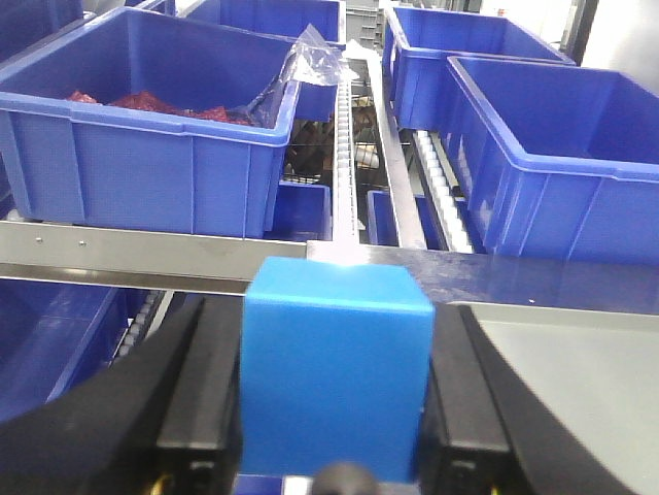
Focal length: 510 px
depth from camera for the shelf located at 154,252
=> 65.3 centimeters from the camera.
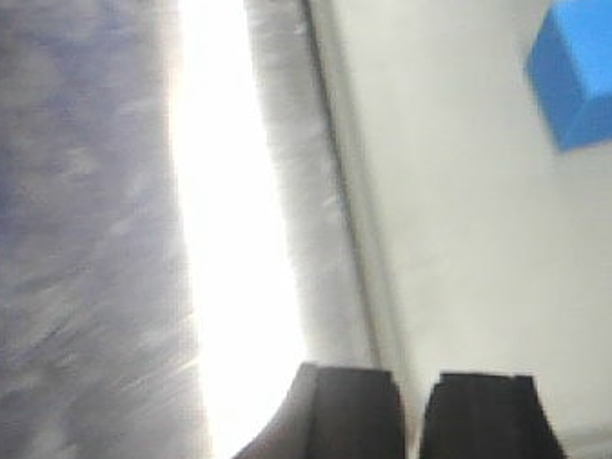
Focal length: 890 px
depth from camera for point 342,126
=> 28.0 centimeters from the camera.
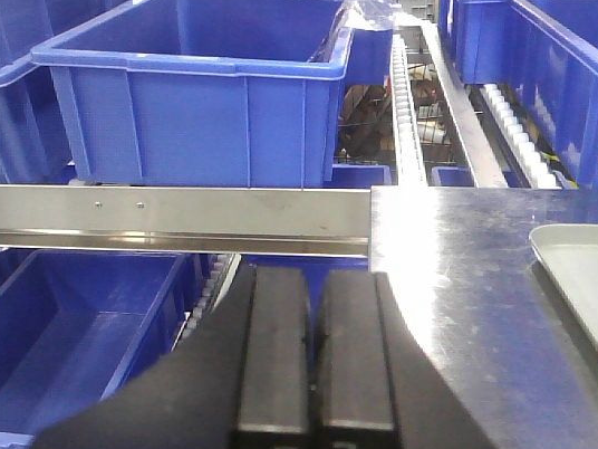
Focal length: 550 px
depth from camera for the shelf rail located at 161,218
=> 68.4 centimeters from the camera.
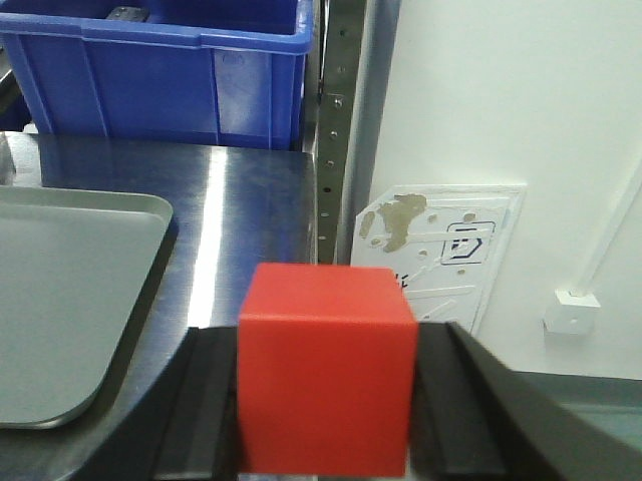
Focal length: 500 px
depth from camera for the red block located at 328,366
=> 9.1 centimeters from the camera.
